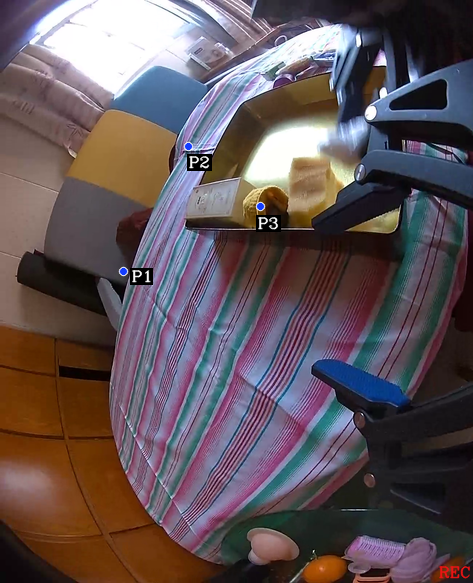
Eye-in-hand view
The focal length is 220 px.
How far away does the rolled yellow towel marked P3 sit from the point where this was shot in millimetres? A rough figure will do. I'd say 195 mm.
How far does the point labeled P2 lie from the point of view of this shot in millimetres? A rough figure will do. About 475 mm.
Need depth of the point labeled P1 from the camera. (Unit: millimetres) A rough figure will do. Looks like 915 mm.
